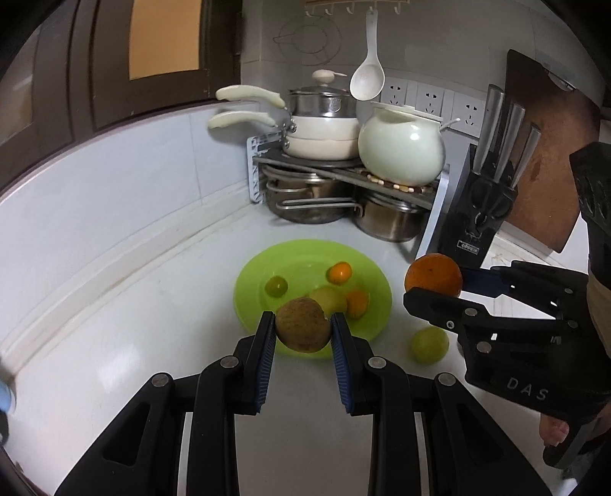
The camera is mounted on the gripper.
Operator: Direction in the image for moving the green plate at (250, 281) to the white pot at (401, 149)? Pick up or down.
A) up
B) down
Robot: A)
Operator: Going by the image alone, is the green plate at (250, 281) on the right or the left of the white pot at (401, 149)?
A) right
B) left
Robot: B)
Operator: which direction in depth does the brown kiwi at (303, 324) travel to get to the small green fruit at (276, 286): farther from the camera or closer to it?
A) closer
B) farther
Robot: B)
